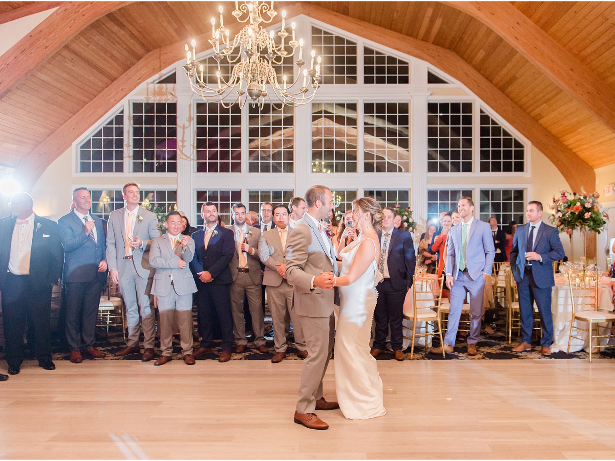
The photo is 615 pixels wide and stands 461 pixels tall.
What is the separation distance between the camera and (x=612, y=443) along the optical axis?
117 inches

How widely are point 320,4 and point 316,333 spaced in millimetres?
9546

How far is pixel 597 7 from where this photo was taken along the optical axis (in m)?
6.67

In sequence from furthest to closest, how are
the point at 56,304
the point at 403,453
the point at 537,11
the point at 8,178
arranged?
the point at 8,178 > the point at 537,11 > the point at 56,304 > the point at 403,453

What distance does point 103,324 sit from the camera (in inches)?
239

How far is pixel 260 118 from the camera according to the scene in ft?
37.2

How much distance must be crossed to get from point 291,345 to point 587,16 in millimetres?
6391

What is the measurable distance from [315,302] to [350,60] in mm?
9207

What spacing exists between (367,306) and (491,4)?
21.3 ft

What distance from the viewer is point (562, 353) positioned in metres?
5.22

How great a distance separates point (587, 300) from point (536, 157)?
650 cm

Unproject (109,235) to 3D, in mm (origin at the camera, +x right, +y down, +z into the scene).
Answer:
(-2151, 57, 5224)

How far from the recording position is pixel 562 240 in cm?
1094

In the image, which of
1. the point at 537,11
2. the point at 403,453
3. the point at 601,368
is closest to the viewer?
the point at 403,453

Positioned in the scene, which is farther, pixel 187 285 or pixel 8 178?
pixel 8 178

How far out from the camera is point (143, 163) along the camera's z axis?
11.4m

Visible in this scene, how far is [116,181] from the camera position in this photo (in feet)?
37.1

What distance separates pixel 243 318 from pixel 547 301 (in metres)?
3.44

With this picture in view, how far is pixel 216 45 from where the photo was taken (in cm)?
547

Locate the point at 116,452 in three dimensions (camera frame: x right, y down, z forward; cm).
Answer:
(-117, 136, 294)

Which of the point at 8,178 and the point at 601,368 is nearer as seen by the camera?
the point at 601,368

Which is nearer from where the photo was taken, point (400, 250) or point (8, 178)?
point (400, 250)

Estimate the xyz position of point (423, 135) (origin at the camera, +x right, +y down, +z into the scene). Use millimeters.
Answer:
(2722, -2238, 11063)
